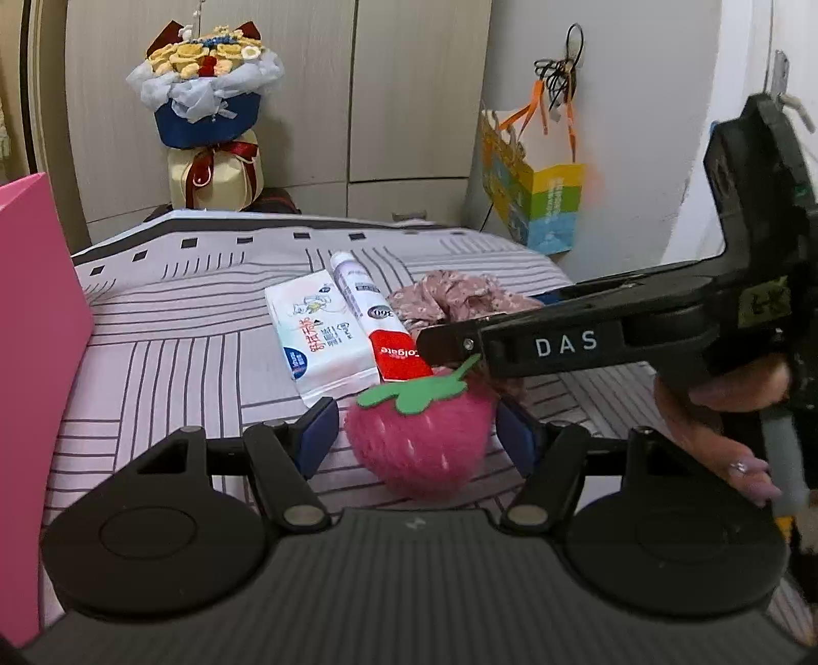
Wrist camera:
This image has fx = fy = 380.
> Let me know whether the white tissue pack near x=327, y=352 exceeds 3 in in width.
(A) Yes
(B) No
(B) No
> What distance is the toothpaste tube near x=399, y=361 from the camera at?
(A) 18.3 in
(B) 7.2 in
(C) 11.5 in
(B) 7.2 in
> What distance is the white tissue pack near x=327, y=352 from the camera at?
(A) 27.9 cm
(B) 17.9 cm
(B) 17.9 cm
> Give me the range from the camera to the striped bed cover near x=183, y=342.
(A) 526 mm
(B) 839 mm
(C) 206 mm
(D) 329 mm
(C) 206 mm
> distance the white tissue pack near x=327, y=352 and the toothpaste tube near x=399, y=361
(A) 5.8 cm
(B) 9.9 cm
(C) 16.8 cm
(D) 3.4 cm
(D) 3.4 cm
